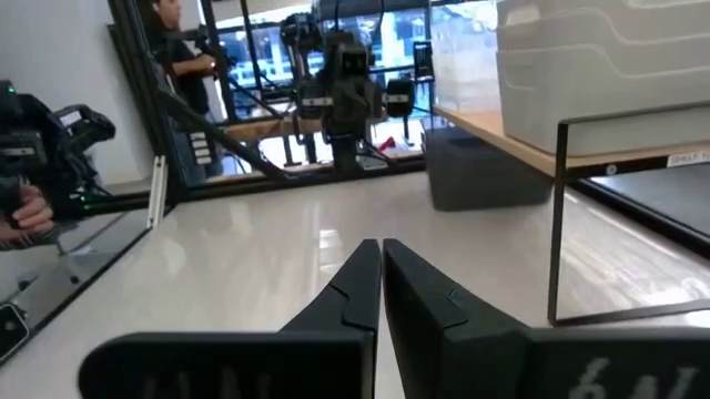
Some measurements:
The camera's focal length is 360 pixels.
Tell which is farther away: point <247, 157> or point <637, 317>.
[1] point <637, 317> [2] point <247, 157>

[2] point <247, 157>

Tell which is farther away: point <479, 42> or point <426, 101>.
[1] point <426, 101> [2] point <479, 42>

[1] point <426, 101>

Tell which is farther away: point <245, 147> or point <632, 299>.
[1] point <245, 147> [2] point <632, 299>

[1] point <245, 147>

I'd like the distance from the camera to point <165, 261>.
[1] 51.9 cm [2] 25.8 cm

[1] 51.9 cm

